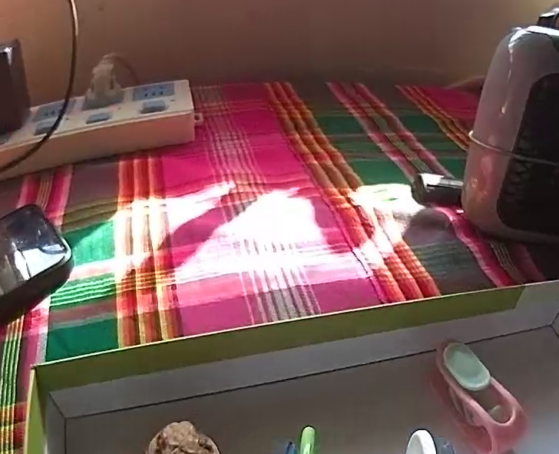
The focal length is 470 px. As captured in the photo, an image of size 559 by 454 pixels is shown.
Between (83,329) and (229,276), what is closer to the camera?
(83,329)

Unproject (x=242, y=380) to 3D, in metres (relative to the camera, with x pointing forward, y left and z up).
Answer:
(0.178, 0.016, -0.059)

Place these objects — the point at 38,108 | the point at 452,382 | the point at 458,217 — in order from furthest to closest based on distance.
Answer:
the point at 38,108 → the point at 458,217 → the point at 452,382

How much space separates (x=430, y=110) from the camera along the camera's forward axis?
438 mm

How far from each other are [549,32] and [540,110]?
4.5 cm

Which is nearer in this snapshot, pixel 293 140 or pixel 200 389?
pixel 200 389

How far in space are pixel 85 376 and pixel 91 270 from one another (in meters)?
0.090

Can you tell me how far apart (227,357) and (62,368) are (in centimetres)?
6.2

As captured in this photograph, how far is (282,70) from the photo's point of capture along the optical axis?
1.585ft

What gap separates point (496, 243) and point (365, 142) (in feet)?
0.458

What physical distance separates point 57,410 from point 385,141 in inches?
11.91

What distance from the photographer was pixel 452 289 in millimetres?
234

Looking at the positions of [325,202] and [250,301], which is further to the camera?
[325,202]

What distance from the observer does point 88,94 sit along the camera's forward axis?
0.347 m

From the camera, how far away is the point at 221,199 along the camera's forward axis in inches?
11.33

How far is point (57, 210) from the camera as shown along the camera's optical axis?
0.283m

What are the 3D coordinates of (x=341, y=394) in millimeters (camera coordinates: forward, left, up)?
(180, -24, -67)

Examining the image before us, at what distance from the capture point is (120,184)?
0.987ft

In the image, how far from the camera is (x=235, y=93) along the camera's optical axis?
0.432 m

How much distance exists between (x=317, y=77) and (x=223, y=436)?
0.397 metres

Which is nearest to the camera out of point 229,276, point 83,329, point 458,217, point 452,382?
point 452,382

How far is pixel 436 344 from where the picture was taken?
19.4 cm

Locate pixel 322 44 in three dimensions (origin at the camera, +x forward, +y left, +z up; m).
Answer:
(0.475, -0.038, 0.195)
